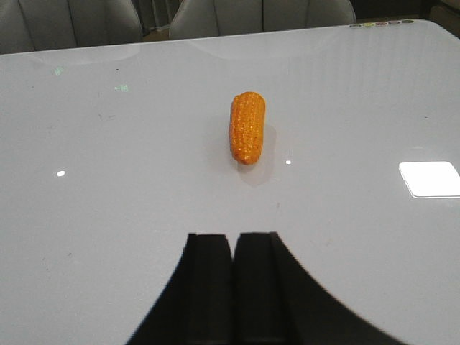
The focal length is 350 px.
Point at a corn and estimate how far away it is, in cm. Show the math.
Location: (248, 106)
Edge pixels: (229, 126), (263, 129)
Span in pixels = sqrt((263 - 229)**2 + (129 - 126)**2) = 34 px
True span ~ 4.0 cm
Distance = focal length * true span / span in pixels = 350 * 4.0 / 34 = 41.2 cm
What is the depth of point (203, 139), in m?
0.468
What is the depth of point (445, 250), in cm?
28.8
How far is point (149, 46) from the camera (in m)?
0.838
